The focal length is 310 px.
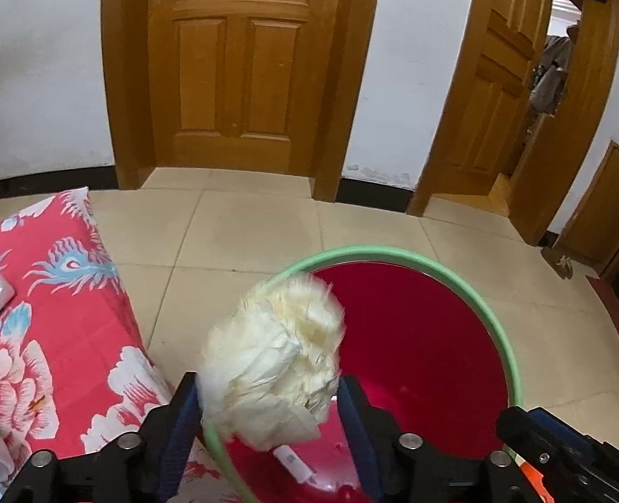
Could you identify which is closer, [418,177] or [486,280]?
[486,280]

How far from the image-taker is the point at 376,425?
8.2 centimetres

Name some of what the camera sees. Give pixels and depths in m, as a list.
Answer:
- crumpled cream paper wad (276, 363): 0.104 m
- red floral cloth (78, 338): 0.152 m

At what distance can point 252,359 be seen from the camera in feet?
0.34

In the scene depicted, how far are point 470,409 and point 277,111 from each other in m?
1.35

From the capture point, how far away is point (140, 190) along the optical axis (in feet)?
4.12

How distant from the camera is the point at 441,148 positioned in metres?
1.22

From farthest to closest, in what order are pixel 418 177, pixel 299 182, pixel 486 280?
1. pixel 299 182
2. pixel 418 177
3. pixel 486 280

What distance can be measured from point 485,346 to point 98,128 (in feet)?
4.81

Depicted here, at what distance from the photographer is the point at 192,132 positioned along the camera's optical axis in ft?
4.36

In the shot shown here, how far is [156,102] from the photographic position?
1.20 m

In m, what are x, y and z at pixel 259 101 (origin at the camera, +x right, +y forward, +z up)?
(-0.204, 1.273, 0.674)

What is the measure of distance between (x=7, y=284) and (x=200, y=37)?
1309 mm

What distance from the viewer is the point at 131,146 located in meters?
1.14

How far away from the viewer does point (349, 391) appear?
0.329 ft

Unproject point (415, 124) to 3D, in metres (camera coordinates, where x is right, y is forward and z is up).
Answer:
(0.440, 1.164, 0.528)

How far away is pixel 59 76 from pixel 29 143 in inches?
15.75

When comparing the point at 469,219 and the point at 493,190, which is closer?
the point at 469,219
